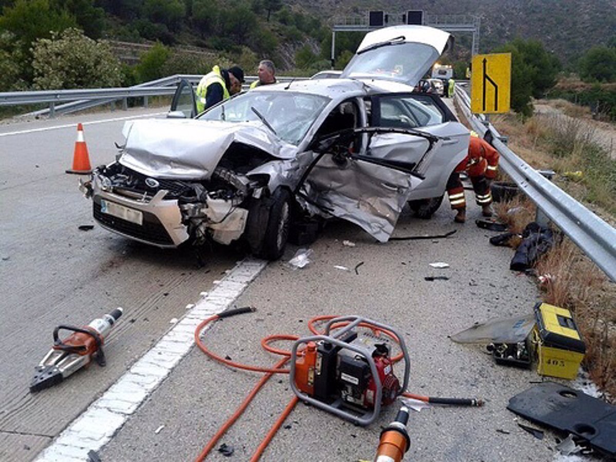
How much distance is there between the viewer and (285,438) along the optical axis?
314cm

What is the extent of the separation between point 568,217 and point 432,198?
2.44 meters

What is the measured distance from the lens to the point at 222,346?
409 centimetres

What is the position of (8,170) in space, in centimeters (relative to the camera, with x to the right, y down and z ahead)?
(-426, -86, 920)

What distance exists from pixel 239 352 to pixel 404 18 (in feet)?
158

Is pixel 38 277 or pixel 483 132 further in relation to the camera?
pixel 483 132

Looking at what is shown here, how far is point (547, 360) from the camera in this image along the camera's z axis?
385cm

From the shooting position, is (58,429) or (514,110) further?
(514,110)

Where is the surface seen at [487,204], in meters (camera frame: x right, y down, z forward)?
(2.21, -0.33, 7.93)

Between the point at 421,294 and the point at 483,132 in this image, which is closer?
the point at 421,294

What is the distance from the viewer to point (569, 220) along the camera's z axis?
5.29 metres

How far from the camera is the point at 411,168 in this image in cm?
677

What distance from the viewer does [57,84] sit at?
22.3 m

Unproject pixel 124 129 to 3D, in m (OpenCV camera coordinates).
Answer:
(-1.81, -1.00, 6.38)

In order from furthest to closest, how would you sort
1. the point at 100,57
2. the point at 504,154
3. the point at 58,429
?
the point at 100,57 > the point at 504,154 > the point at 58,429

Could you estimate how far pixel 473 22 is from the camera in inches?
2218

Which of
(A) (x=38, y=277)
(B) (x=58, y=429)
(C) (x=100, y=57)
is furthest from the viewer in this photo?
(C) (x=100, y=57)

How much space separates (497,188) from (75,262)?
18.1 feet

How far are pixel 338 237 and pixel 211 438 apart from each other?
13.0ft

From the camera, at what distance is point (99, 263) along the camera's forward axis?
5.52m

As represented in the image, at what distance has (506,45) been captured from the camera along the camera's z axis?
221 feet

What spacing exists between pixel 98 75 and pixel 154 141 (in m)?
19.6

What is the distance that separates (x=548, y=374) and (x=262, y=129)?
11.5ft
